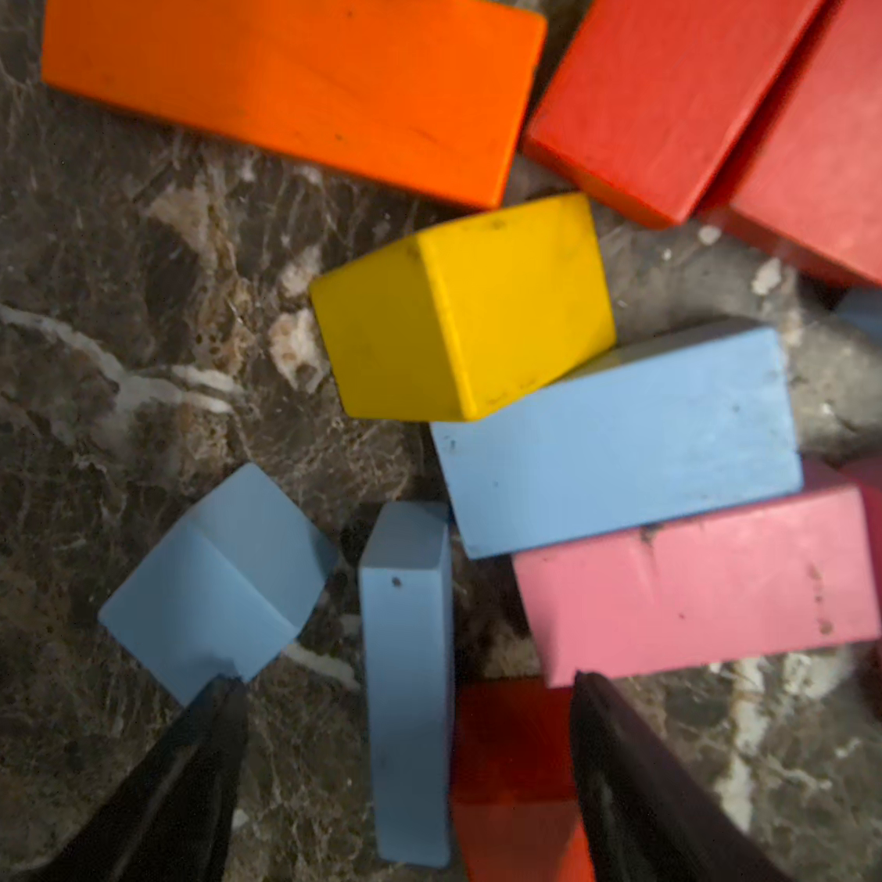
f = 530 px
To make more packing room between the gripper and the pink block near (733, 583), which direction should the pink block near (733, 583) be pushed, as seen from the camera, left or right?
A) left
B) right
B)
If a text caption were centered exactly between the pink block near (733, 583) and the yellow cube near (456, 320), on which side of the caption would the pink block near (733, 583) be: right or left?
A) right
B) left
A)
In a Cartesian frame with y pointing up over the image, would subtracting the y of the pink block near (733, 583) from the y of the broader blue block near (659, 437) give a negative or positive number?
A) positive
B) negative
A)
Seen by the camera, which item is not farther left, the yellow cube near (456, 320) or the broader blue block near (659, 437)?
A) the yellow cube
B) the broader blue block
B)
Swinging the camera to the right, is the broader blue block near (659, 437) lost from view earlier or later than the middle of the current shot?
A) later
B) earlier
A)
